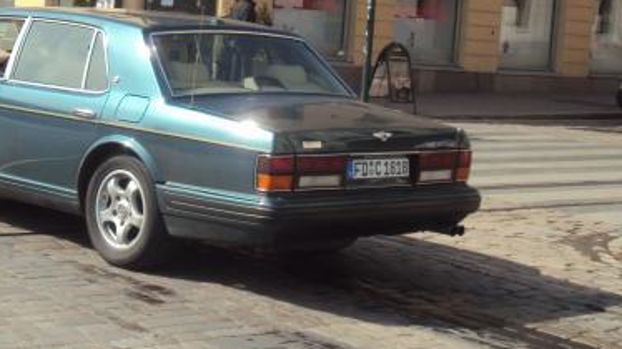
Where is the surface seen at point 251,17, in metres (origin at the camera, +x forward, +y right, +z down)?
(20.45, -0.98, -2.61)

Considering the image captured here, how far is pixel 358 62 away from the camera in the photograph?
24952mm

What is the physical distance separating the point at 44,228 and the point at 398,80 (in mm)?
13237

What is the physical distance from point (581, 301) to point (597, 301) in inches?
4.4

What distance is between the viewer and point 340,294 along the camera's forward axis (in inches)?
283

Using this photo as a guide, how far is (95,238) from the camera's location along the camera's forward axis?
7.41m

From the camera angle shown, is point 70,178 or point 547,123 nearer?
point 70,178

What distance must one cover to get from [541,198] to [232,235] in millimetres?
5912

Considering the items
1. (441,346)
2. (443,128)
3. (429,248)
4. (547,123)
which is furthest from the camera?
(547,123)

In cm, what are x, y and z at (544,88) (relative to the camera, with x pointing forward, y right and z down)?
(2856, 535, -197)

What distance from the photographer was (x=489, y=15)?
89.4 feet

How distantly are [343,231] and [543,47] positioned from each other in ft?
75.1

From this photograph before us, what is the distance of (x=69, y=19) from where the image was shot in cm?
802

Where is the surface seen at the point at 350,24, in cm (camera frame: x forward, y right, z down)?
(2500, 79, -305)

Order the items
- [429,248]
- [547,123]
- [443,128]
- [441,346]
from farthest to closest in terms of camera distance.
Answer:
[547,123]
[429,248]
[443,128]
[441,346]

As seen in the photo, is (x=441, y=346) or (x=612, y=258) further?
(x=612, y=258)

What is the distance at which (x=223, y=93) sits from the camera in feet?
24.1

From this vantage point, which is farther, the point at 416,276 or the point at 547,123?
the point at 547,123

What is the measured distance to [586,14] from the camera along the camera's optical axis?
29144 mm

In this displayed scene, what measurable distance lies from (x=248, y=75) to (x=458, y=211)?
1.54m

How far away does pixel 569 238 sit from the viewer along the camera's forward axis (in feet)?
32.8

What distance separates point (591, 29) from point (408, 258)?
2204 centimetres

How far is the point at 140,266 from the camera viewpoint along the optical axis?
23.7ft
